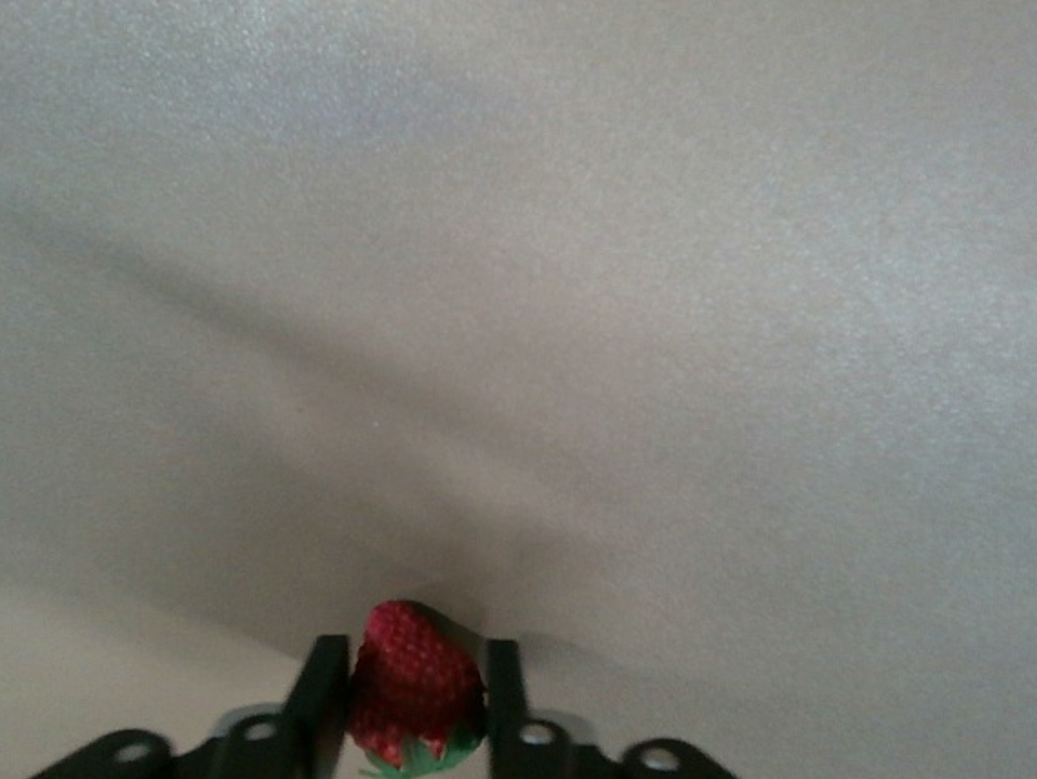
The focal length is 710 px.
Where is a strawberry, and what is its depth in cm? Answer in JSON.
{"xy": [415, 685], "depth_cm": 14.6}
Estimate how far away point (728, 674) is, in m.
0.160
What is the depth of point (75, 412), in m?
0.161
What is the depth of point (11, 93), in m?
0.142
